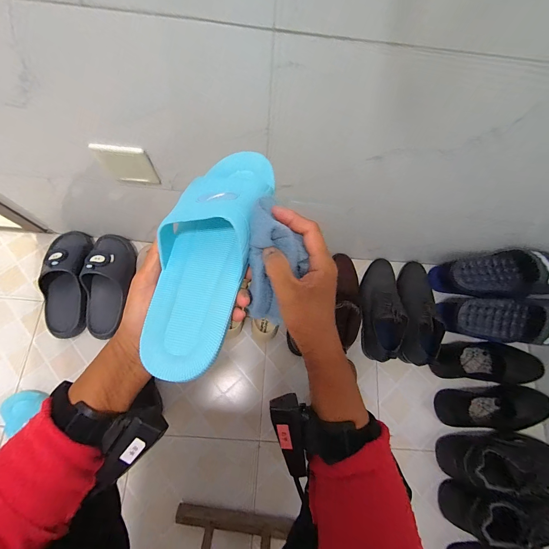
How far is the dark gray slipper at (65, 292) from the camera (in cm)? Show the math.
Edge pixels: (69, 232), (58, 338)
Real size across the line of sight ≈ 27.8 cm
Size in pixels = √((69 - 58)² + (338 - 232)²) = 107 px
Focal length ≈ 280 px
Depth = focal length × real size / size in pixels = 280 × 27.8 / 107 = 72.7 cm
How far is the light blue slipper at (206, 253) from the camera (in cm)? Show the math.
Edge pixels: (242, 151), (164, 381)
Real size across the line of sight ≈ 23.4 cm
Size in pixels = √((242 - 164)² + (381 - 151)²) = 243 px
Depth = focal length × real size / size in pixels = 280 × 23.4 / 243 = 27.0 cm
